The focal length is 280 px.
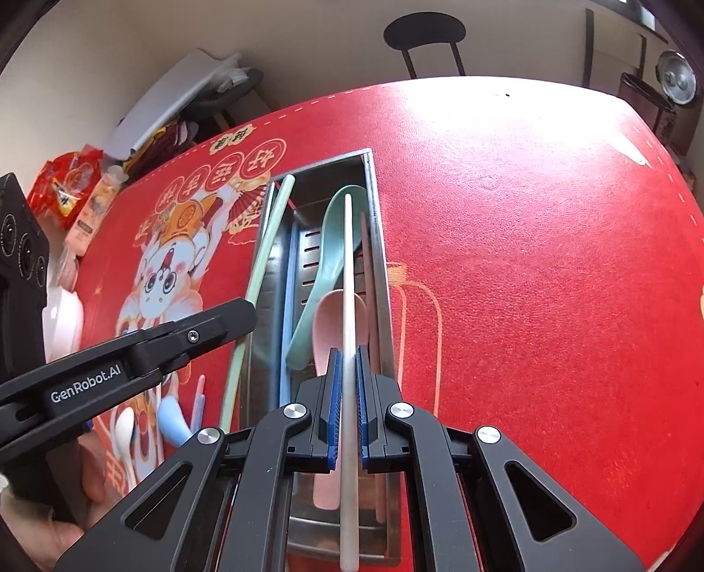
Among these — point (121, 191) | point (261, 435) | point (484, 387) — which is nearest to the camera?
point (261, 435)

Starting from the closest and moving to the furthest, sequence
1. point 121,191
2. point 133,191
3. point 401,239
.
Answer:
1. point 401,239
2. point 133,191
3. point 121,191

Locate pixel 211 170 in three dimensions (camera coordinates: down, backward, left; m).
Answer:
(-0.188, -0.374, 0.224)

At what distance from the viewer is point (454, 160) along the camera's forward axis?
23.1 cm

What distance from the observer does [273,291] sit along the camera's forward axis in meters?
0.20

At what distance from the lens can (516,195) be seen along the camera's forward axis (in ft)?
0.64

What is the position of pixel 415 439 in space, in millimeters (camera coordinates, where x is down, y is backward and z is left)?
(41, -65, -17)

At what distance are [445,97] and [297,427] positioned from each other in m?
0.38

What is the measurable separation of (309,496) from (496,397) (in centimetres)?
14.1

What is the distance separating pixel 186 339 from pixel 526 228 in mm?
232

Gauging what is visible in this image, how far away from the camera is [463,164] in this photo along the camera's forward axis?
0.741ft

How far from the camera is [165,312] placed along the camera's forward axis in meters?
0.27

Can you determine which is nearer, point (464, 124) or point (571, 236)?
point (571, 236)

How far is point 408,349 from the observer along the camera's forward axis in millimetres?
175

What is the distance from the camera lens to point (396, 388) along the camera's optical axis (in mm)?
93

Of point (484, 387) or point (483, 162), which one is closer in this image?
point (484, 387)

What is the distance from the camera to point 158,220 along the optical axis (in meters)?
0.37

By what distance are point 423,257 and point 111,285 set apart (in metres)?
0.51

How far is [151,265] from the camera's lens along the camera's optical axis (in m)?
0.32

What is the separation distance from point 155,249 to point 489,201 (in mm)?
431

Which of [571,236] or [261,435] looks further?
[571,236]

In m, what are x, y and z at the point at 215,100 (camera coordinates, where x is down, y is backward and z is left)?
(-0.662, -0.721, 0.479)

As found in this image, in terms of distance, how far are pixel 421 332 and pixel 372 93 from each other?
34.6 cm
